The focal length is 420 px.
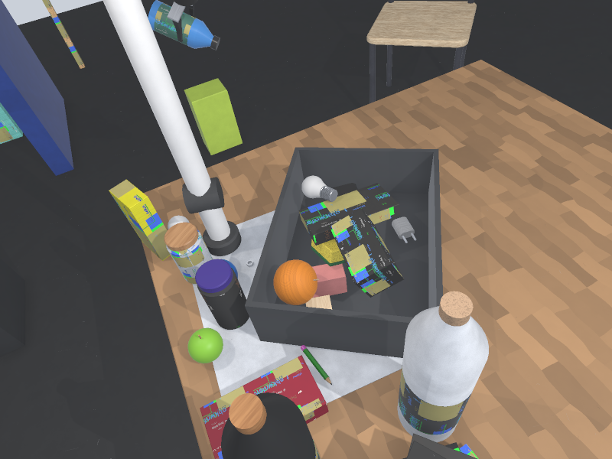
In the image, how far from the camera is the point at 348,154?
0.885 m

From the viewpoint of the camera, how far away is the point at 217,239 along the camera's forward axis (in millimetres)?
866

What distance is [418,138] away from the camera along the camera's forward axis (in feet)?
3.503

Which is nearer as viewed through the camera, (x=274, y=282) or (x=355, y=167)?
(x=274, y=282)

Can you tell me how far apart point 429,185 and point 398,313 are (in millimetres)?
310

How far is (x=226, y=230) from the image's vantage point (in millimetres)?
861

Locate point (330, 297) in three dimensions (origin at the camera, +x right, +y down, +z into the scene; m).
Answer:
(0.047, 0.127, 0.782)

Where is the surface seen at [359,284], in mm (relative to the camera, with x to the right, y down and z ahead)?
(82, 84, 640)

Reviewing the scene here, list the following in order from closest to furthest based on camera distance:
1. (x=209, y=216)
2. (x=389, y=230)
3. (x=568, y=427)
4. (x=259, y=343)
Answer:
(x=568, y=427), (x=259, y=343), (x=209, y=216), (x=389, y=230)

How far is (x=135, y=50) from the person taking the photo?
573mm

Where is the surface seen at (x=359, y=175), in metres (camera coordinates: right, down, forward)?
(0.120, -0.120, 0.923)

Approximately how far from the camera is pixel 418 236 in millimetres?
852

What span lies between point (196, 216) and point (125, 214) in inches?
6.50

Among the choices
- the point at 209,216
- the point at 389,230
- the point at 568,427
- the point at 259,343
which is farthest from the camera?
the point at 389,230

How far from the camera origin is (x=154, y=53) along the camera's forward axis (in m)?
0.587

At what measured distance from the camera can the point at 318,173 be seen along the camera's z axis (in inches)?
37.02

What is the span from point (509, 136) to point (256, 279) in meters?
0.746

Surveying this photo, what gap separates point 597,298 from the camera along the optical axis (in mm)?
718

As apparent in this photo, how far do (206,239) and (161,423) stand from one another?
771 millimetres

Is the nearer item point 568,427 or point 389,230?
point 568,427

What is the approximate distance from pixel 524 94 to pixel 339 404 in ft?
3.179

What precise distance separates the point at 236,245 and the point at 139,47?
0.432 metres
